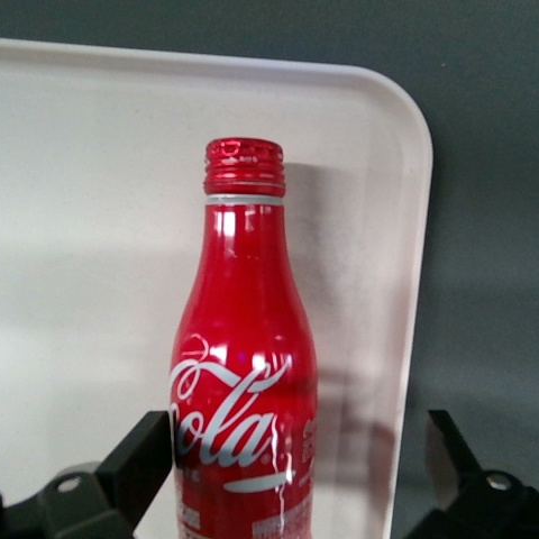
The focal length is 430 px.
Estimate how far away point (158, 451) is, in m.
0.13
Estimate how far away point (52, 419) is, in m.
0.19
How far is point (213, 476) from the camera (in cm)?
13.2
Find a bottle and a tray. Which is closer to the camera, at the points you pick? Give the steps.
Bottle: pixel (246, 372), depth ≈ 13.1 cm
Tray: pixel (69, 168), depth ≈ 18.4 cm
Compare the depths: 13.1 < 18.4
Answer: bottle
